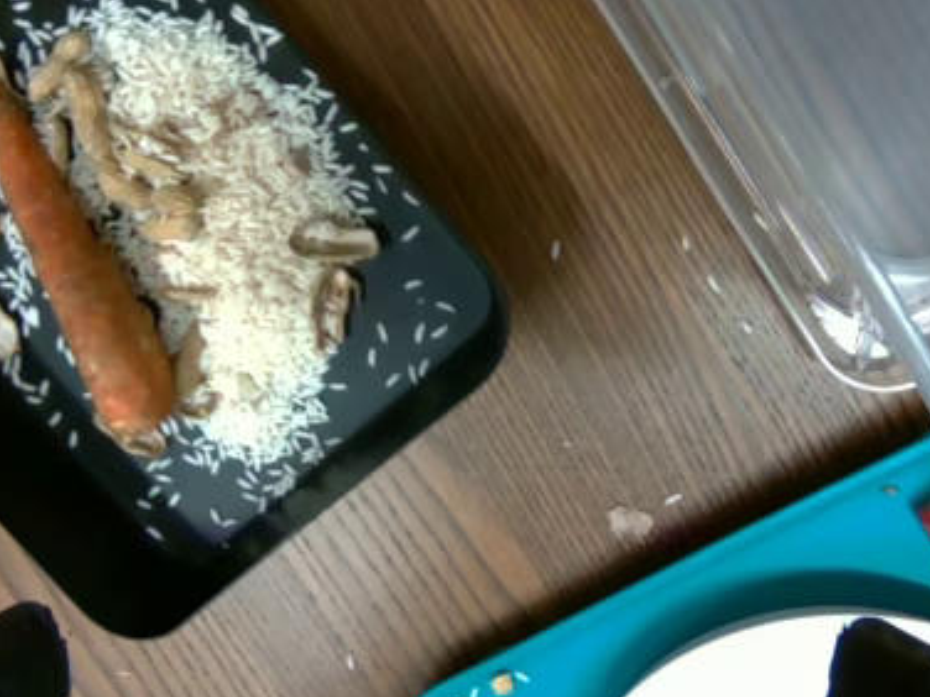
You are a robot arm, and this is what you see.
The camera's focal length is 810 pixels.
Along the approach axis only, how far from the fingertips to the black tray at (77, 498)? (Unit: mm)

It's 180 millimeters.

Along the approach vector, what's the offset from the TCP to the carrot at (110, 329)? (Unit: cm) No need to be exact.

About 17 centimeters, forward only.

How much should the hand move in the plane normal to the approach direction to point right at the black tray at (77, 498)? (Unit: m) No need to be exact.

It's 0.14 meters left and 0.11 meters down in the gripper's frame.

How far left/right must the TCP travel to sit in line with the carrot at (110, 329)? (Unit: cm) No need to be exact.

11 centimeters left, roughly.

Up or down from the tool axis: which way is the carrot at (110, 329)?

In the tool frame, pointing straight at the carrot at (110, 329) requires the gripper to move down.

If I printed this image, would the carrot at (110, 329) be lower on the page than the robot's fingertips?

No.

